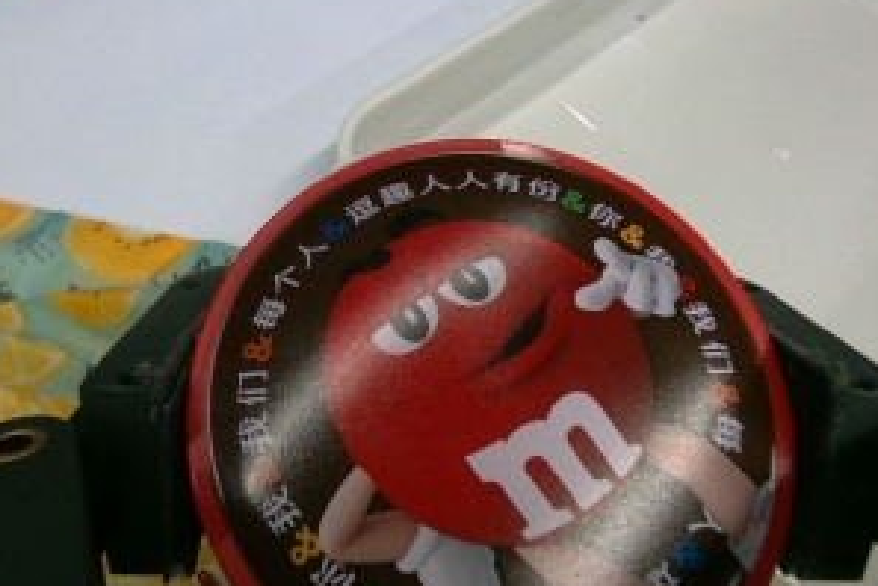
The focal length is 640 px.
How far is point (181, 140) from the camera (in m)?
0.264
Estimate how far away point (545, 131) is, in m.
0.266
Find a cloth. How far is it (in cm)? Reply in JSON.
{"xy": [13, 288], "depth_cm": 22.0}
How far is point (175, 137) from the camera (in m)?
0.265
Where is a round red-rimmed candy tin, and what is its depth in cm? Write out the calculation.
Pixel: (492, 427)
Edges: (193, 382), (778, 377)
Size in pixels = sqrt((778 - 193)**2 + (382 - 377)**2) = 585 px
Actual size ~ 6.7 cm
Distance from the camera = focal length * actual size / size in pixels = 640 * 6.7 / 585 = 7.3 cm
